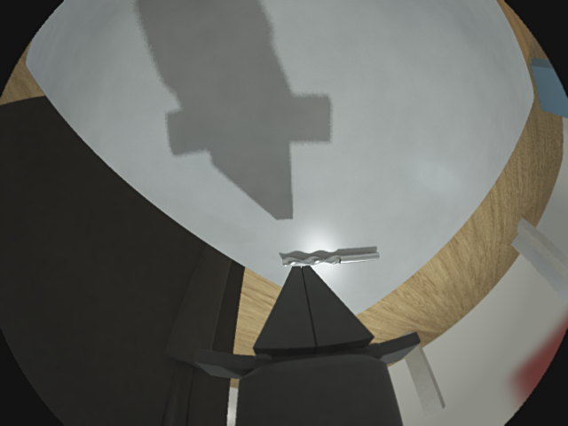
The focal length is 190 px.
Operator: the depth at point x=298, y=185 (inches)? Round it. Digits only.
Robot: 4
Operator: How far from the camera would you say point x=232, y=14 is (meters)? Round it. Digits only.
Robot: 0.06
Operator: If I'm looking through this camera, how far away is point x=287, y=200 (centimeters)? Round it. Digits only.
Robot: 12
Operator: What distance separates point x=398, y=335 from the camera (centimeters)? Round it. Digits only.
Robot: 172
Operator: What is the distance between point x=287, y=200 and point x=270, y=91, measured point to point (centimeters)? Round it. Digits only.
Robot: 6
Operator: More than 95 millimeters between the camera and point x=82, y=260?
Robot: Yep
